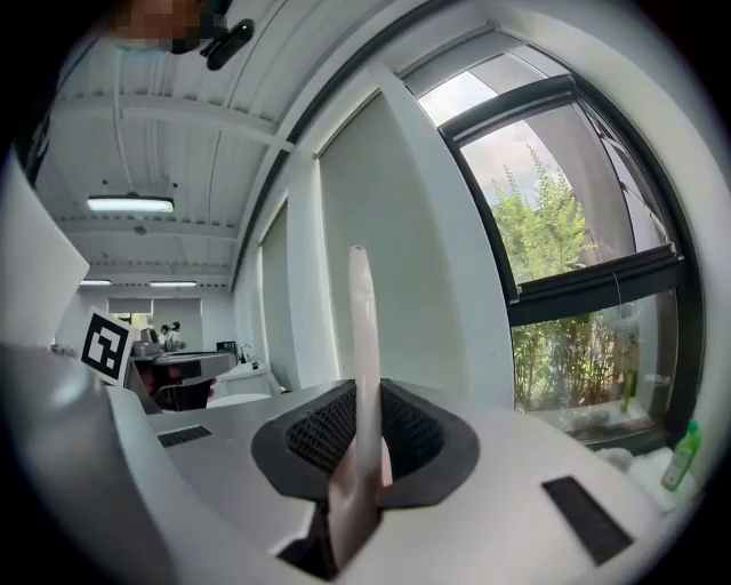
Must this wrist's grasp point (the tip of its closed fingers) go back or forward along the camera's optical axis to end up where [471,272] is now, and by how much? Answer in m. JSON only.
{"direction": "forward", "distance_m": 0.247}

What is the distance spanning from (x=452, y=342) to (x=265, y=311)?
8.248 feet

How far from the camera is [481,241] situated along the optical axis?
1.099 feet

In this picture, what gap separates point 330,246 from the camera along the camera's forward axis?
110.5 centimetres

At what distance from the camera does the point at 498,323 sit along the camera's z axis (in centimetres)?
30.6

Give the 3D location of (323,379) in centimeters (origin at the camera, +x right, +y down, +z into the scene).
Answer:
(-26.7, 52.6, 99.1)

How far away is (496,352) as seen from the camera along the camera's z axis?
1.000 ft

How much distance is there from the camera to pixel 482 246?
33.4 centimetres

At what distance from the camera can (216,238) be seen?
230.8 cm

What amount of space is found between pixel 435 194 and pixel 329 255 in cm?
82.8

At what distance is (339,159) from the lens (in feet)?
3.469

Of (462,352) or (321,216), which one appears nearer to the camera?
(462,352)

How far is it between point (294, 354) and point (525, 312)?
184.3cm

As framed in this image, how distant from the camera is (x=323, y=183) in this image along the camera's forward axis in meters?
1.200

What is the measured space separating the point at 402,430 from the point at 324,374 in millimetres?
1057

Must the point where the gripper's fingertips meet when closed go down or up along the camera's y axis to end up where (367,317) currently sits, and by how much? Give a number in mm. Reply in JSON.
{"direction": "up", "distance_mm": 38}

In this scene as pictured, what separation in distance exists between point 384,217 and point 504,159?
59.2 cm

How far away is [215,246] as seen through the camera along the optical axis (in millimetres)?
2774

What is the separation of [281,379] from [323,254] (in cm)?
183.4

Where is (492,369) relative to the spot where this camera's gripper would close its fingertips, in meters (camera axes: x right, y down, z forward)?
(0.276, 0.108, 0.201)

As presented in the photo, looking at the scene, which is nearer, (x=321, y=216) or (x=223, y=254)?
(x=321, y=216)

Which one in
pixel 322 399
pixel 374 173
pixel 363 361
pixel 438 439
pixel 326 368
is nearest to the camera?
pixel 438 439

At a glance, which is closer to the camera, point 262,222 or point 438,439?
point 438,439

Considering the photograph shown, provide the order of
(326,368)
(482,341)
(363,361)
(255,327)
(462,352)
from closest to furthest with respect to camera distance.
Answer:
(363,361)
(482,341)
(462,352)
(326,368)
(255,327)

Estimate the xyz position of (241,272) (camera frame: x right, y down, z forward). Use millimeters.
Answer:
(-2773, -490, 3335)

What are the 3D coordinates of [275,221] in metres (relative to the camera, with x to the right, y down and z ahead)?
(-1.187, -0.958, 2.009)

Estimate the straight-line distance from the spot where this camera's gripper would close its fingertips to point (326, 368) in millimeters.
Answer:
1033
